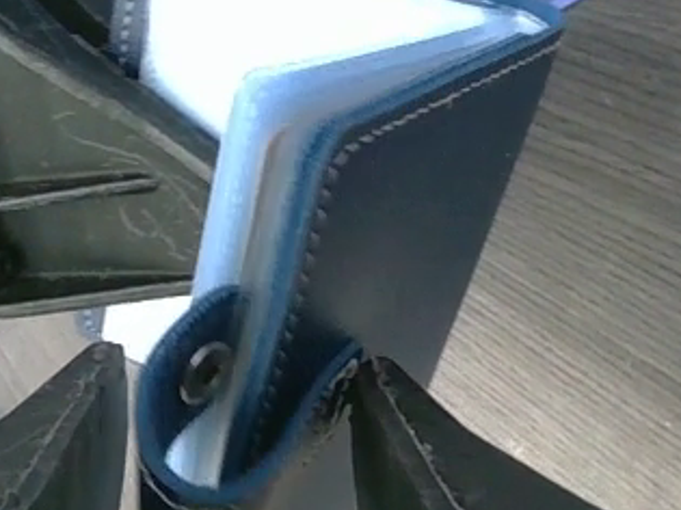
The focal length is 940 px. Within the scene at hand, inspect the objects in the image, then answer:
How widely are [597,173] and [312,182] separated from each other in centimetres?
16.4

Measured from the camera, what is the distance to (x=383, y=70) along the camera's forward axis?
0.13m

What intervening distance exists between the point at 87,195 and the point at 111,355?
59 millimetres

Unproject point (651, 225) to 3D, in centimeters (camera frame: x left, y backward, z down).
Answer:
(-7.8, -24.5, -0.7)

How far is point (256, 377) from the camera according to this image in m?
0.12

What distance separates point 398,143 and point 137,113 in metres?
0.07

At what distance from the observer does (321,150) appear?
0.362 ft

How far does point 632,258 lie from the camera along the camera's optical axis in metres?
0.25

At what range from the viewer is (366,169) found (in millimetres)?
119

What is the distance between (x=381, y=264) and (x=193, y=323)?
0.03 metres

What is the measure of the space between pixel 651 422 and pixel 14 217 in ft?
0.53

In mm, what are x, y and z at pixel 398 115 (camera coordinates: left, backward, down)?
(-7, -120, -18)

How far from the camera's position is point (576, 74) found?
0.27 m

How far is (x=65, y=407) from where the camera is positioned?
110 millimetres

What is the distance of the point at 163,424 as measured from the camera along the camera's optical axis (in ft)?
0.38

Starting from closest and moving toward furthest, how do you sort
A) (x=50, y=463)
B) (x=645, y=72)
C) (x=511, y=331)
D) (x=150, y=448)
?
(x=50, y=463) → (x=150, y=448) → (x=645, y=72) → (x=511, y=331)

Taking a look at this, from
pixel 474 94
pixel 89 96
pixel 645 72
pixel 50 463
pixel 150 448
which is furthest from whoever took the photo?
pixel 645 72

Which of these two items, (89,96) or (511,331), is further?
(511,331)

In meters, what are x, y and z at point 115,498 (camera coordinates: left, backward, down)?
(0.031, -0.126, 0.034)

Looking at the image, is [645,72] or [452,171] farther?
[645,72]

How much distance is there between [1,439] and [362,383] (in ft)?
0.16

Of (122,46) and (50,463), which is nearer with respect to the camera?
(50,463)

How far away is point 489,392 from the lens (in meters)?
0.28
